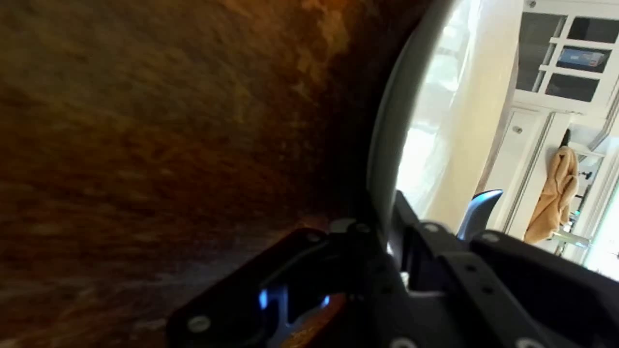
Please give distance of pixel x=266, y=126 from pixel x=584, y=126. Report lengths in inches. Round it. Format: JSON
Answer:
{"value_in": 73}
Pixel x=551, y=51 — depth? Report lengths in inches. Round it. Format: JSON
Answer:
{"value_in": 64}
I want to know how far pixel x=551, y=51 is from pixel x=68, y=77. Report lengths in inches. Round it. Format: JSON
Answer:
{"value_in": 79}
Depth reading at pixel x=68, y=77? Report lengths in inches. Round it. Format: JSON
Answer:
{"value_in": 3}
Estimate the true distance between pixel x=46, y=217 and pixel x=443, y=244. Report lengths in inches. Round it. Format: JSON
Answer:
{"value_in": 4}
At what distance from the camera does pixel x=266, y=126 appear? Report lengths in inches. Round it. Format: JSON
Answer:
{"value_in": 5}
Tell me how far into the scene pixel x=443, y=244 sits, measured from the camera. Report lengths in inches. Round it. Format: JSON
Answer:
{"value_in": 5}
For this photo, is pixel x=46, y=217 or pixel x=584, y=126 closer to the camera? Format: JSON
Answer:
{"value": "pixel x=46, y=217"}
